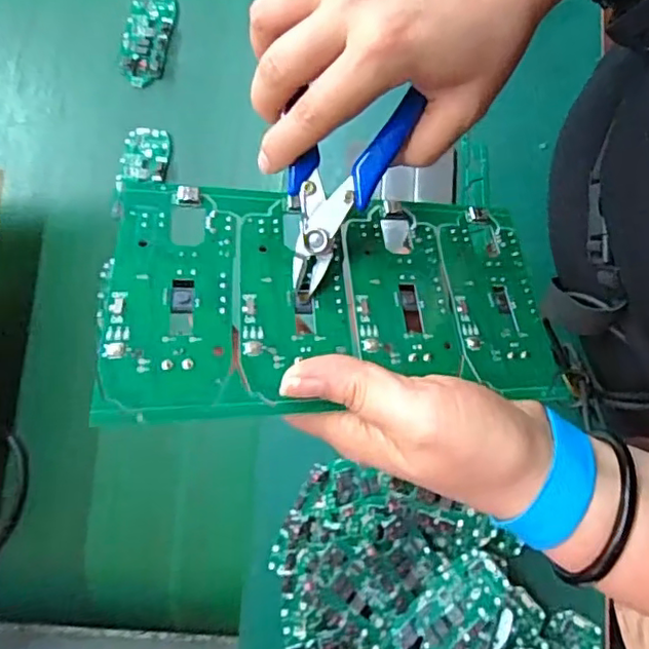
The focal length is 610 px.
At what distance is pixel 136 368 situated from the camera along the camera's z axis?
244 mm

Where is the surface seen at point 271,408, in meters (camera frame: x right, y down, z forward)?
(-0.017, 0.029, 0.246)

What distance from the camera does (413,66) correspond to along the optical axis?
217mm

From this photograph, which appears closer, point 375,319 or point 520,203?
point 375,319

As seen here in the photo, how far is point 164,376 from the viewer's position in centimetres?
24.4

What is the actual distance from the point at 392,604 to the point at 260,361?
0.328m

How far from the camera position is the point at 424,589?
0.504 m

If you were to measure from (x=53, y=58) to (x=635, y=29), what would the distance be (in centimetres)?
59.4

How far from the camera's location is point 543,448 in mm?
242

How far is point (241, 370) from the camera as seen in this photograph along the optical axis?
251mm

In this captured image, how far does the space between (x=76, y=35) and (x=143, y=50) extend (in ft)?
0.356

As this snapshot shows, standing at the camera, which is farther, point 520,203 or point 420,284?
point 520,203

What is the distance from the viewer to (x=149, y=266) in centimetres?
26.4

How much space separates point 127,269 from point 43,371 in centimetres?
43.5

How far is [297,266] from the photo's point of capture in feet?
0.890

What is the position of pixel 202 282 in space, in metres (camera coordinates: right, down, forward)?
(-0.047, -0.020, 0.265)

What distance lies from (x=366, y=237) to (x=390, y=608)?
0.331 m

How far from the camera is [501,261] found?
30.2 cm

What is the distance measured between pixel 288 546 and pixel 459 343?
1.122 ft

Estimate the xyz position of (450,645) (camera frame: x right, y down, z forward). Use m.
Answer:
(0.099, 0.229, 0.490)

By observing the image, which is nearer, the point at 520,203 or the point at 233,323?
the point at 233,323
